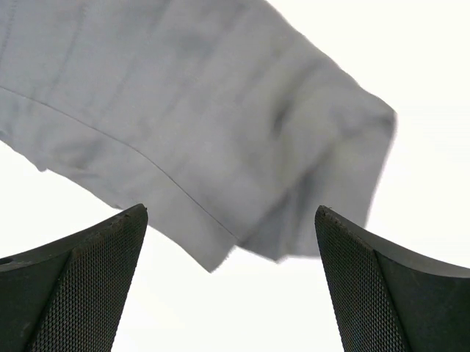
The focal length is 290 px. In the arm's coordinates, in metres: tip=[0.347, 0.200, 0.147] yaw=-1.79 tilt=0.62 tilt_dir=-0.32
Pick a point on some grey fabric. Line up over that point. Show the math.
Grey fabric: pixel (194, 109)
Spot straight below the gripper: (225, 158)
Offset right in the picture ~ -0.028 m
Offset up in the picture ~ 0.047 m
Picture right, in the arm's axes = (cos(yaw), sin(yaw)) = (cos(-1.79), sin(-1.79)) = (-0.217, -0.976)
Picture up, in the arm's axes = (-sin(yaw), cos(yaw)) = (0.976, -0.217)
Move = offset right * picture right + offset up * picture up = -0.028 * (-0.217, -0.976) + 0.047 * (0.976, -0.217) = (0.052, 0.017) m
Goal = tip + move = (0.347, 0.200) + (0.052, 0.017) = (0.399, 0.217) m
Length of the move = sqrt(0.052**2 + 0.017**2) = 0.055 m
Already lined up (within 0.02 m)? 0.055 >= 0.02, so no
